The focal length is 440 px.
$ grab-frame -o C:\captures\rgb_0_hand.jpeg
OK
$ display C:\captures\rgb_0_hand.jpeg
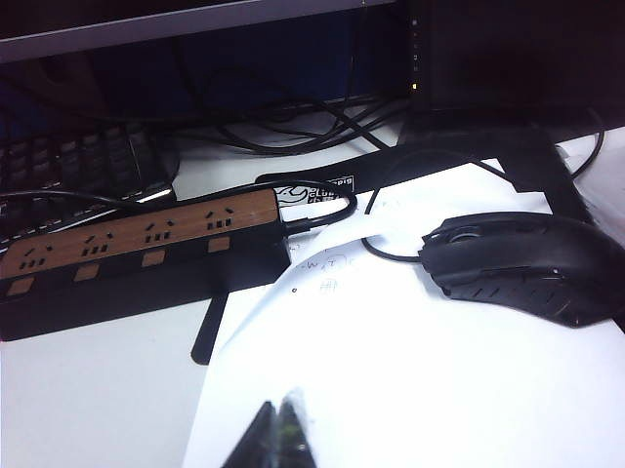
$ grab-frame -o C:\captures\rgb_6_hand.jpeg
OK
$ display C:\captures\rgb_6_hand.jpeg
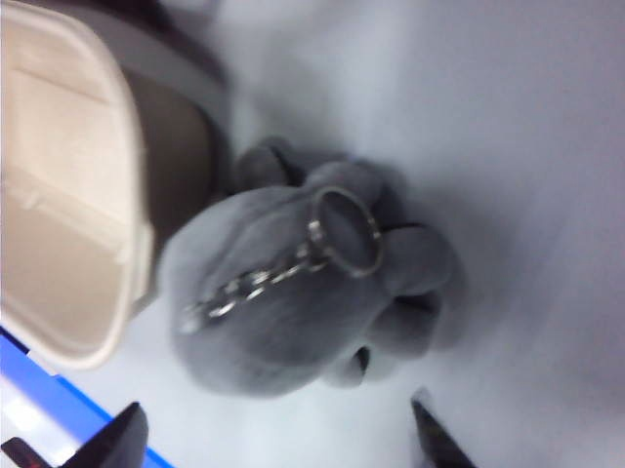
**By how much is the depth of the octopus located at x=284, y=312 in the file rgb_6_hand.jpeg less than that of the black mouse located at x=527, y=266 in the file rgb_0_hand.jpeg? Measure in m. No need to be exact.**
0.14 m

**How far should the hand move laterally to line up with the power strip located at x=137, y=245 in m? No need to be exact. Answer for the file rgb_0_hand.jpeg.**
left: 0.12 m

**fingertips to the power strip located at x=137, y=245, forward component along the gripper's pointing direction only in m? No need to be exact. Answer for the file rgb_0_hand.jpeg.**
0.19 m

